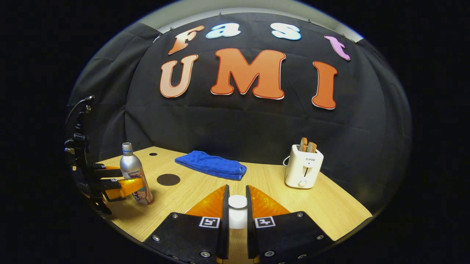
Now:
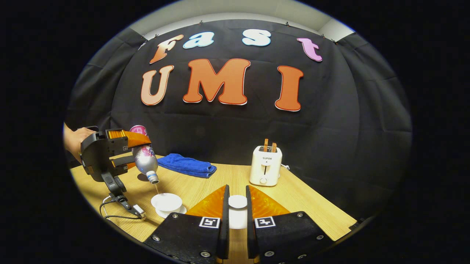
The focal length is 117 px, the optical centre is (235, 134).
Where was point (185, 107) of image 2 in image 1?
[213, 100]
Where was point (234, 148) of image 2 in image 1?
[267, 146]
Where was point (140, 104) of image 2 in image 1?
[159, 97]
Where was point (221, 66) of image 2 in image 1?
[253, 57]
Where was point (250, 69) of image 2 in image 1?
[286, 62]
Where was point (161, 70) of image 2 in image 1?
[182, 60]
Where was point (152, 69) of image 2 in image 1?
[172, 59]
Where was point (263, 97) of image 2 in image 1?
[300, 92]
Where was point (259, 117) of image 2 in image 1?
[295, 113]
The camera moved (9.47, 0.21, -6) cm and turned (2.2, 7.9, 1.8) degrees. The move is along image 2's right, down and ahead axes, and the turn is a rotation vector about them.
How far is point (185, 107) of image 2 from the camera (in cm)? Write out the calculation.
In image 1: (213, 100)
Lens distortion: too large to triangulate
Depth by eye ≈ 64.4 cm
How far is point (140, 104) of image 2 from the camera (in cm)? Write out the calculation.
In image 1: (159, 97)
Lens distortion: too large to triangulate
Depth by eye ≈ 64.8 cm
